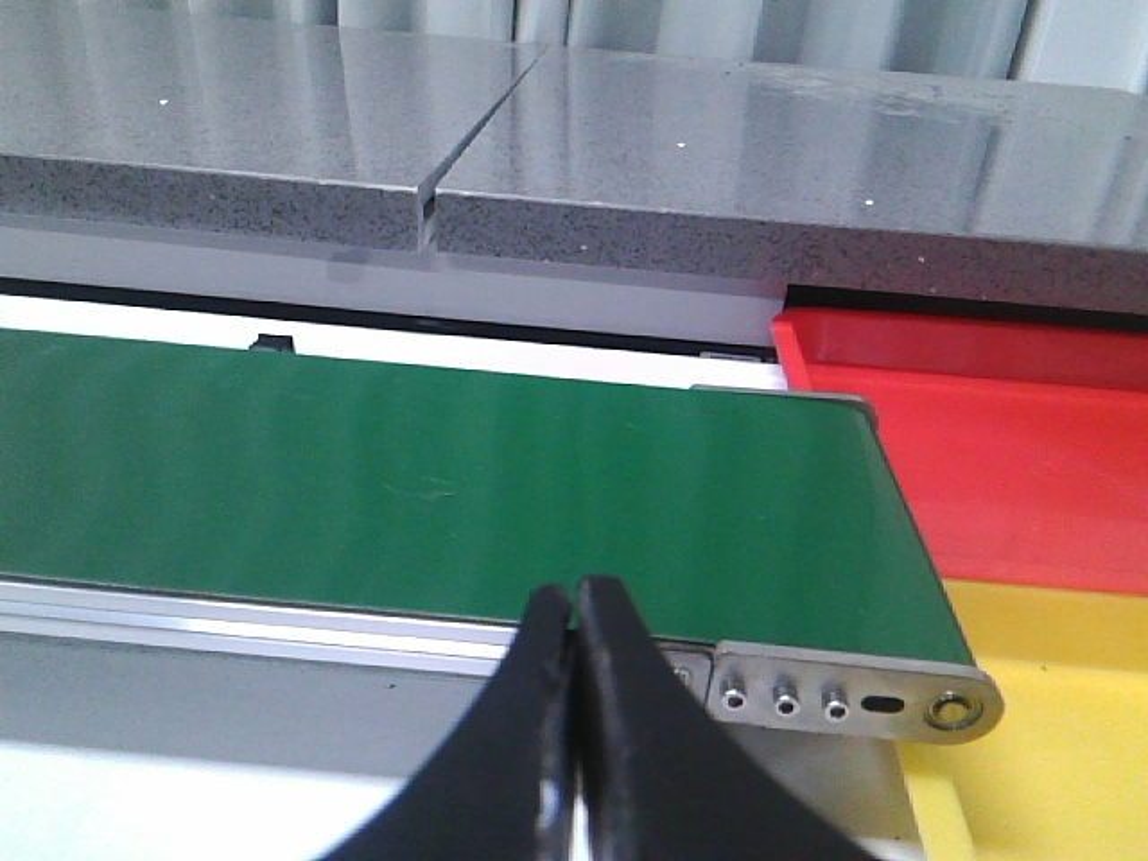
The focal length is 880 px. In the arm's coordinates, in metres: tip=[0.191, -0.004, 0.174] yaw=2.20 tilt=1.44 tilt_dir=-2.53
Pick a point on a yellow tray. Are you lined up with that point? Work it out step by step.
Yellow tray: pixel (1053, 784)
Where the gripper would land if lowered straight down: below the picture
Offset right in the picture ≈ 0.166 m
Offset up in the picture ≈ 0.116 m
Picture right, in the arm's axes = (cos(yaw), sin(yaw)) = (cos(2.20), sin(2.20)) = (-0.589, 0.808)
Picture up, in the arm's axes = (-sin(yaw), cos(yaw)) = (-0.808, -0.589)
Move = offset right × picture right + offset up × picture up = 0.166 × (-0.589, 0.808) + 0.116 × (-0.808, -0.589) = (-0.192, 0.066) m
Target = tip + move = (0.191, -0.004) + (-0.192, 0.066) = (-0.001, 0.062) m
Distance to move = √((-0.192)² + 0.066²) = 0.203 m
Lined up (within 0.02 m)? 0.203 ≥ 0.02, so no
